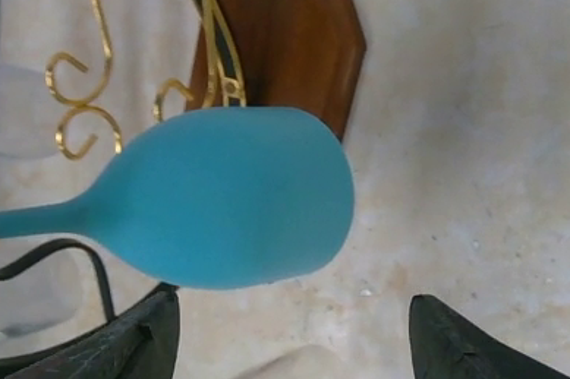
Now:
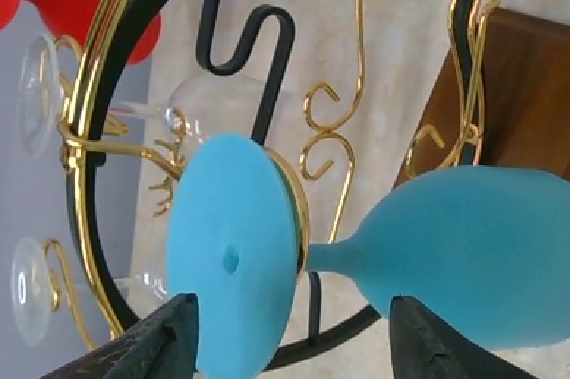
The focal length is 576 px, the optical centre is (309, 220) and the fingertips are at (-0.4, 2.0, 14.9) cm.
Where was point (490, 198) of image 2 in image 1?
[222, 138]
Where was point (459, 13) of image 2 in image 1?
out of view
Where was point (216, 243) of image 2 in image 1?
out of view
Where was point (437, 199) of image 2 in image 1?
[167, 146]
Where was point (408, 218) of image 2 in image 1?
[137, 169]
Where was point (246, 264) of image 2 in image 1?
out of view
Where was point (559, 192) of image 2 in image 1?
[298, 124]
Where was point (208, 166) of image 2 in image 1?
out of view
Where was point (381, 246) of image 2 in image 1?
[111, 200]
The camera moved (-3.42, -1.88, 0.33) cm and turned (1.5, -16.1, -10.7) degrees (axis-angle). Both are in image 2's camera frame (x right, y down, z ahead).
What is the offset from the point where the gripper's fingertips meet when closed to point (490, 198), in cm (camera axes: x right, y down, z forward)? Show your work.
In image 1: (222, 138)
Lens distortion: small
With the camera's turn undone = (222, 138) rotated by (-1.5, 16.1, 10.7) degrees = (399, 154)
Parallax in x = 399 - 490 = -91 px
Pixels from centre = 399 - 309 = 90 px
Depth = (focal length * move right - pixels from centre * move ahead) / parallax = (576 * (-3.42) - 90 * 0.33) / (-91) = (-1969.92 - 29.7) / (-91) = -1999.62 / (-91) = 22.0 cm
Right of the camera = (x - centre x) * depth / focal length = (490 - 309) * 22.0 / 576 = 6.9 cm
Down from the camera = (y - centre y) * depth / focal length = (198 - 220) * 22.0 / 576 = -0.8 cm
Offset = (right, down, depth) - fingertips = (6.9, -0.8, 22.0) - (-0.4, 2.0, 14.9) = (7.3, -2.8, 7.1) cm
Between the fingers? no
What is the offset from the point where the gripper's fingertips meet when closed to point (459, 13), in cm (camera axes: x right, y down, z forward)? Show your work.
In image 1: out of view, so can't triangulate
Estimated depth ≈ 33.4 cm
Right of the camera = (x - centre x) * depth / focal length = (459 - 309) * 33.4 / 576 = 8.7 cm
Down from the camera = (y - centre y) * depth / focal length = (13 - 220) * 33.4 / 576 = -12.0 cm
Offset = (right, down, depth) - fingertips = (8.7, -12.0, 33.4) - (-0.4, 2.0, 14.9) = (9.1, -14.0, 18.5) cm
Between the fingers? no
